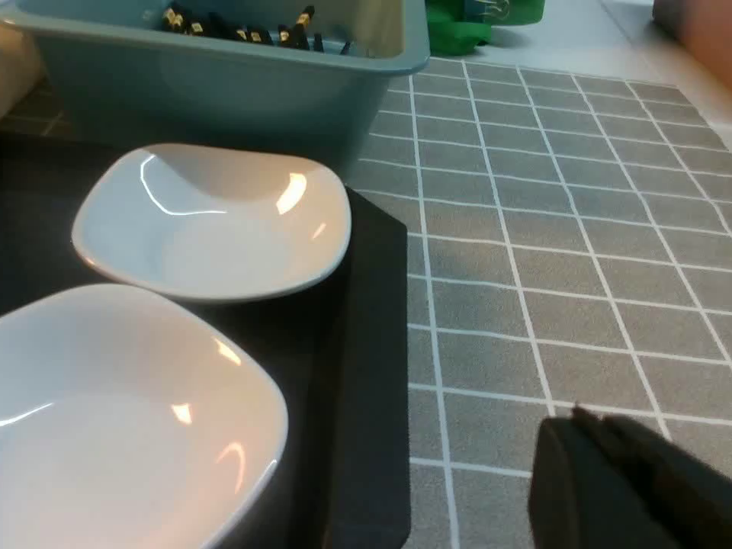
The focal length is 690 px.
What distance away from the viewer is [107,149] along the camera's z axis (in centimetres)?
40.6

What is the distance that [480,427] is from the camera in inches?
11.83

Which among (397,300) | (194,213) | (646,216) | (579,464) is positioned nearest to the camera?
(579,464)

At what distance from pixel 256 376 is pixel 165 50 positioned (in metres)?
0.192

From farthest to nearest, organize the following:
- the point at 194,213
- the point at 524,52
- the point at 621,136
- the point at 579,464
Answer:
the point at 524,52, the point at 621,136, the point at 194,213, the point at 579,464

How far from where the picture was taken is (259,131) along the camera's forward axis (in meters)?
0.394

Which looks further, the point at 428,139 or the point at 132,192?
the point at 428,139

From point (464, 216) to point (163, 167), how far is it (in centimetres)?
18.1

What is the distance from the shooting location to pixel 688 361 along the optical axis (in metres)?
0.352

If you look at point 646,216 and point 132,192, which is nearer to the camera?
point 132,192

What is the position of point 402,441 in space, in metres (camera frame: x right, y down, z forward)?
(0.013, 0.060, 0.247)

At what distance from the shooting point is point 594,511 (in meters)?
0.089

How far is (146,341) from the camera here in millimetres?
274

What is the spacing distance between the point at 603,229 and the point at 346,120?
0.581 feet

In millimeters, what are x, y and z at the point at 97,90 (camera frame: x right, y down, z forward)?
(-147, -101, 377)

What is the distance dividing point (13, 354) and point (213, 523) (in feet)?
0.353

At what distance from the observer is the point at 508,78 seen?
61.6 centimetres

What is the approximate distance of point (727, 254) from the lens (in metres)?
0.436

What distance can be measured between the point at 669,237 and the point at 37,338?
0.366 meters

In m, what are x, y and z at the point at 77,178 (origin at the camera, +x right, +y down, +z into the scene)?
(-0.167, -0.056, 0.397)

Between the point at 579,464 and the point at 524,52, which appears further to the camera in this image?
the point at 524,52

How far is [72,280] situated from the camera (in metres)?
0.330

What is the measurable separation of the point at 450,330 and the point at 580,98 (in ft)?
1.107
